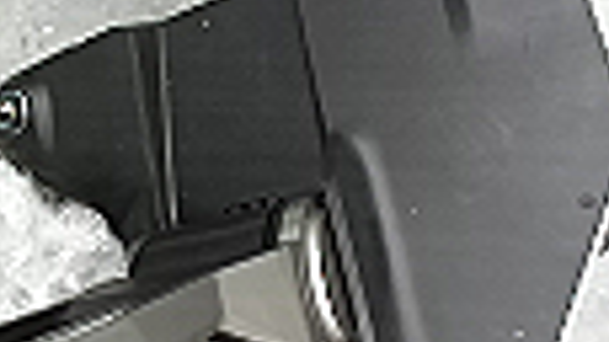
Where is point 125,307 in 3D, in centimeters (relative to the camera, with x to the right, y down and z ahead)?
(-7.8, 6.0, 21.2)

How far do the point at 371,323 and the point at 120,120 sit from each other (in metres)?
0.349

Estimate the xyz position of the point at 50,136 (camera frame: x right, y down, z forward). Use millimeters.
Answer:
(-291, -40, 552)

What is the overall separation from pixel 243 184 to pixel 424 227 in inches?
7.56

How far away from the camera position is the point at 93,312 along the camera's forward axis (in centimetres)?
21.2

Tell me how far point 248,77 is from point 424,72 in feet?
0.621

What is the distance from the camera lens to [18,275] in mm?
280

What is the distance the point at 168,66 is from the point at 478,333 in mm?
413

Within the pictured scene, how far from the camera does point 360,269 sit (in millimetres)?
364

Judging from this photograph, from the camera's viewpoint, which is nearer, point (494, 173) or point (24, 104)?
point (494, 173)

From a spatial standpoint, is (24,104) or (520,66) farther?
(24,104)

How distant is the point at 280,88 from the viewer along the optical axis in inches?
18.92

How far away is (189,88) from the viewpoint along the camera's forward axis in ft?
1.729

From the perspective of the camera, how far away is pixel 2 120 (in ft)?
1.834

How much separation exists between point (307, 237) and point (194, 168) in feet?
0.728

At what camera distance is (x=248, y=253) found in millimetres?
319

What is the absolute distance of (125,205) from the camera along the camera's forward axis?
51.8 cm

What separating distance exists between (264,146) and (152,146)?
0.130m

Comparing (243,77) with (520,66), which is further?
(243,77)

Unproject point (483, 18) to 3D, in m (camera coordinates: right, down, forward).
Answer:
(0.141, -0.120, 0.379)

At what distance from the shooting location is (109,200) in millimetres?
527
